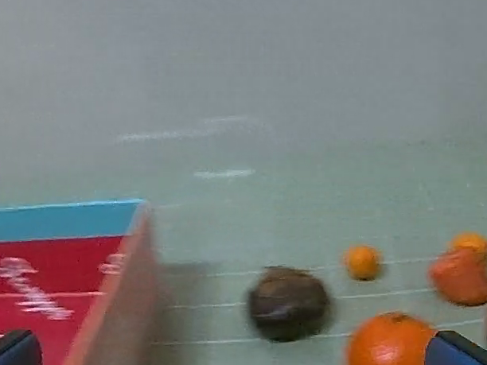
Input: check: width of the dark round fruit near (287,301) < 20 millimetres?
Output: no
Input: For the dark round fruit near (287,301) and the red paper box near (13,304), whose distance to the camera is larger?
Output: the red paper box
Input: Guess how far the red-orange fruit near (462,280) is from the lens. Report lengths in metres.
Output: about 0.283 metres
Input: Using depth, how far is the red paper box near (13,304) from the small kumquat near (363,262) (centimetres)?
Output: about 20.3 centimetres
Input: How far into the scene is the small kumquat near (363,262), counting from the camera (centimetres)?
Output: about 31.6 centimetres
